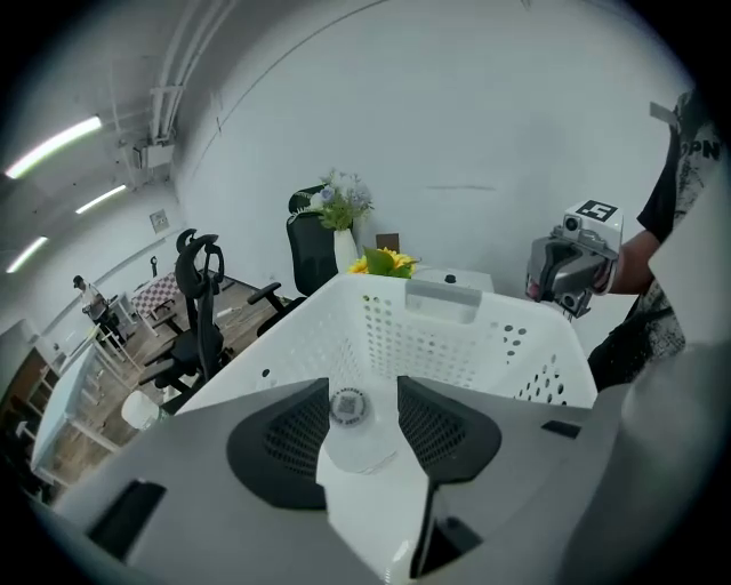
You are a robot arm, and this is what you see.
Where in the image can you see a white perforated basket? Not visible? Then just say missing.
(444, 343)
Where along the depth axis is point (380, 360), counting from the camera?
0.273 m.
